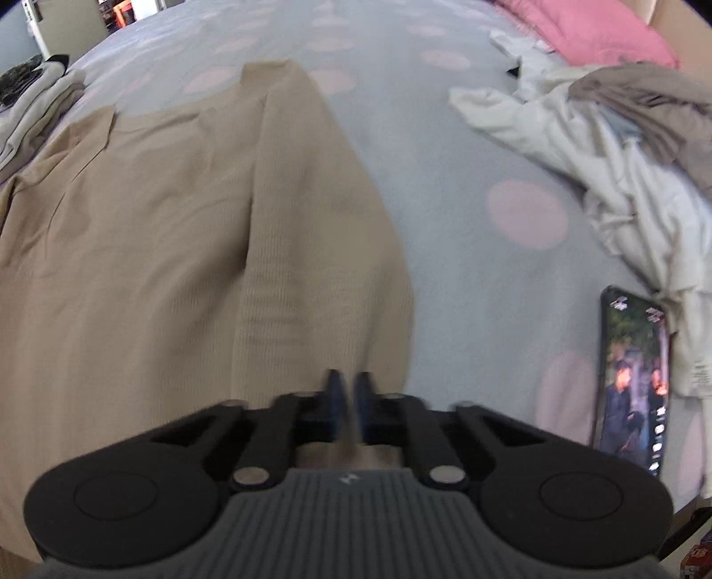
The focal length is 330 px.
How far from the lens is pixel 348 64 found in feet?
1.111

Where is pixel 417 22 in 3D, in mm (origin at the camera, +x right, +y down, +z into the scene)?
(119, -505, 445)

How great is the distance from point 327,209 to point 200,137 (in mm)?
175

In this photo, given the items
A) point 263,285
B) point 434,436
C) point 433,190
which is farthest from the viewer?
point 433,190

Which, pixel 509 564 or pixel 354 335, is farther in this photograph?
pixel 354 335

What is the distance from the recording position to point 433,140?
10.11 inches

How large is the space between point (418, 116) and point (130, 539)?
1.106 ft

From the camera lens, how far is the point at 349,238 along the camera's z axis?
0.170m

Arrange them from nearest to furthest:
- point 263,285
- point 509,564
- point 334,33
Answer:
point 509,564, point 263,285, point 334,33

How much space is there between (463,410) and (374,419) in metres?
0.024

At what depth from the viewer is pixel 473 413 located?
0.080m

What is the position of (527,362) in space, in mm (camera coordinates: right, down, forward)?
(101, 37, 170)

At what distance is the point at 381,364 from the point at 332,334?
2.7 centimetres

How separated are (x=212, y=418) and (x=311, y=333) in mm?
72

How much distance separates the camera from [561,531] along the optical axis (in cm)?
3.5

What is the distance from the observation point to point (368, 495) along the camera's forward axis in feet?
0.163

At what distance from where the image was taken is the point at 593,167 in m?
0.200

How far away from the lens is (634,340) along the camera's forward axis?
164mm

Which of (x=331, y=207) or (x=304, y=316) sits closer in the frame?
(x=304, y=316)

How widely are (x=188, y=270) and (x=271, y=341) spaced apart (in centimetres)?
7.3

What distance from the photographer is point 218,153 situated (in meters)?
0.233

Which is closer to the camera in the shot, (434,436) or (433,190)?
(434,436)

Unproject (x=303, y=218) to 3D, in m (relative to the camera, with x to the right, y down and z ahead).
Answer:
(-0.025, -0.042, 0.167)
